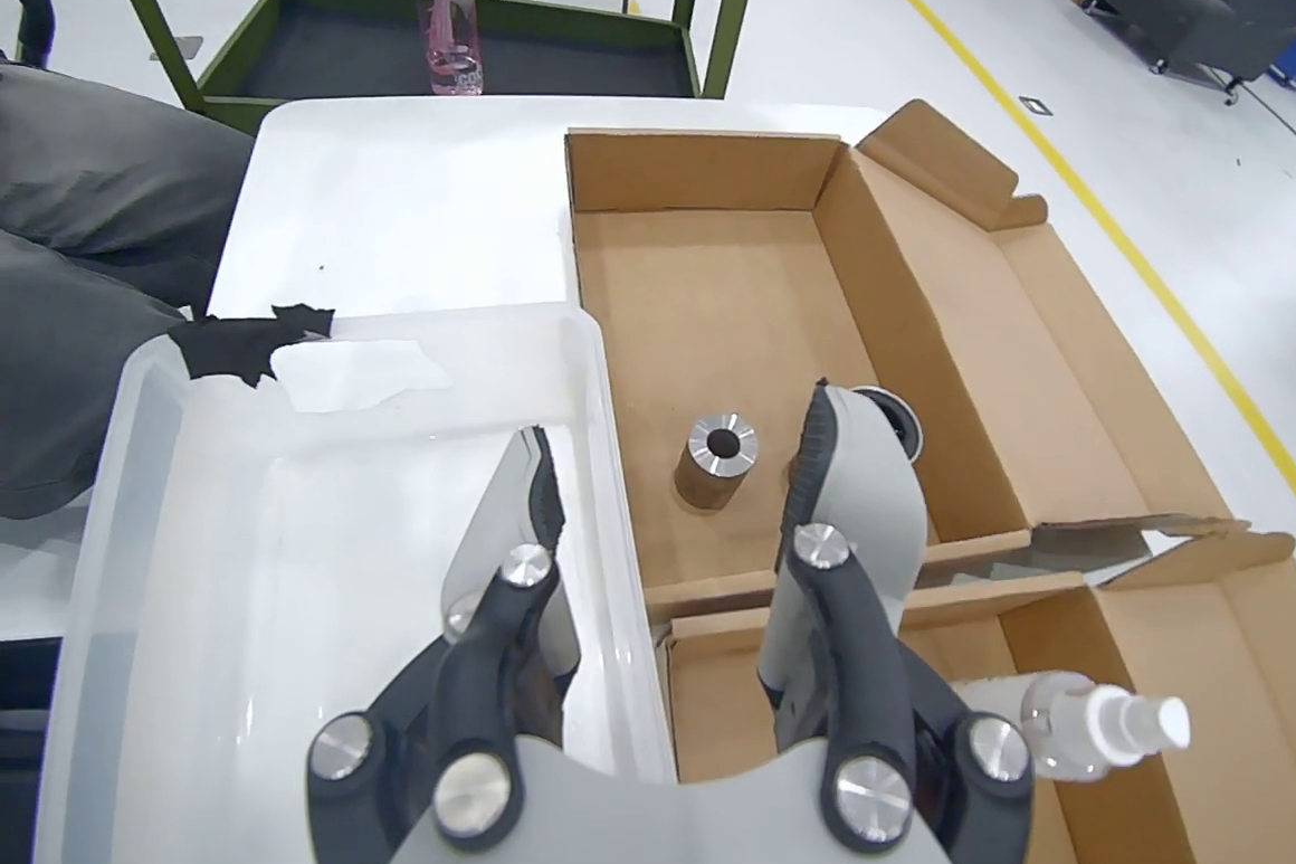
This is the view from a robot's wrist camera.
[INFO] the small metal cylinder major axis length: 6.0 cm
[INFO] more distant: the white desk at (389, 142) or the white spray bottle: the white desk
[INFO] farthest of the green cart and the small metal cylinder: the green cart
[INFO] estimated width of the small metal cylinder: 3.6 cm
